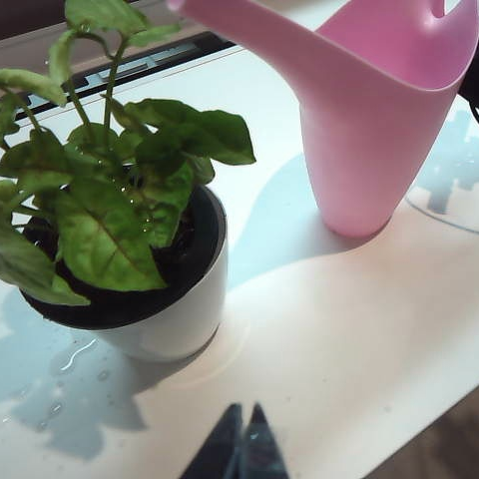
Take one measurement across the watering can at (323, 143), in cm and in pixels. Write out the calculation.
Real span ≈ 18.2 cm
Opposite edges: (323, 25), (323, 219)
Span in the image = 219 - 25 = 194 px
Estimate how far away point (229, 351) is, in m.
0.398
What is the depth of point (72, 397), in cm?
37.5
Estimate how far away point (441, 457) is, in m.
0.346
